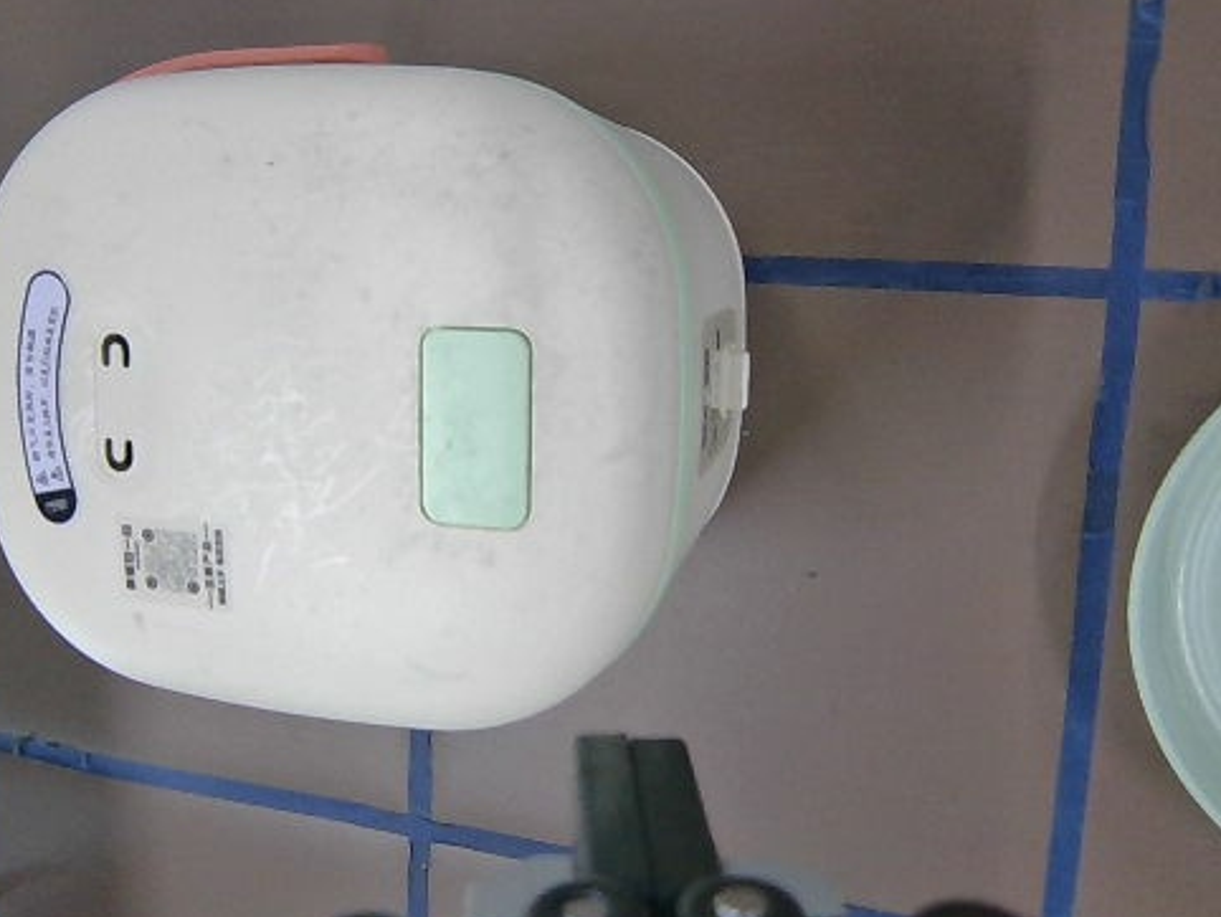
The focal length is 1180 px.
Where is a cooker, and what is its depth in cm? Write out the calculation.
Pixel: (363, 411)
Edges: (304, 716), (403, 67)
Size in pixels = √((403 - 304)² + (716 - 67)²) = 657 px
True size ≈ 16.2 cm
Depth = focal length × true size / size in pixels = 1180 × 16.2 / 657 = 29.1 cm
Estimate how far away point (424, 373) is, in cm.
26.4
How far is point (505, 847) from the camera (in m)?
0.487
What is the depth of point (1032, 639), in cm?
41.0
